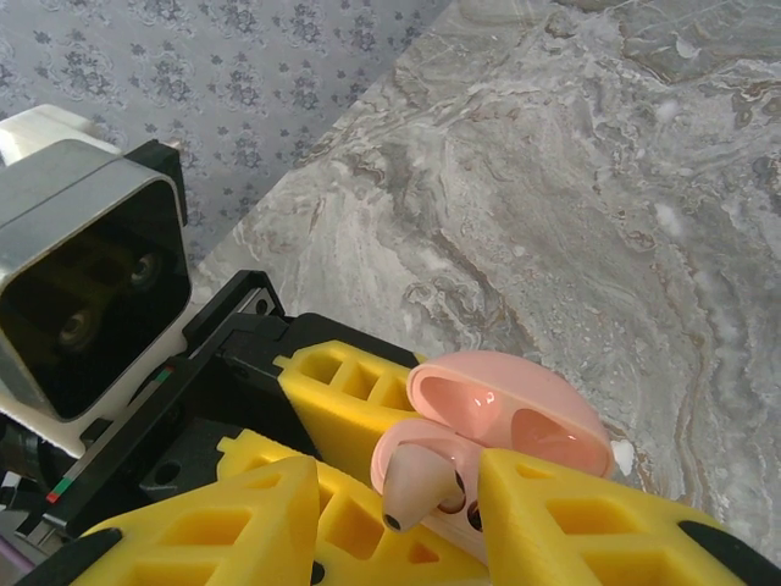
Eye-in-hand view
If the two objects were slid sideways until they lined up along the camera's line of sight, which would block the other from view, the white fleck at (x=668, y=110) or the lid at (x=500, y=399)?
the lid
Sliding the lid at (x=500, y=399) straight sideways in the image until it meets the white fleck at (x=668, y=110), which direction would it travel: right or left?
right
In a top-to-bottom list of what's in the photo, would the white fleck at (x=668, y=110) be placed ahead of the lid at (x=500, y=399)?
yes
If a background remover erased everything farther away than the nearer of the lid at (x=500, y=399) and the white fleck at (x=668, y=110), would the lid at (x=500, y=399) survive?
yes
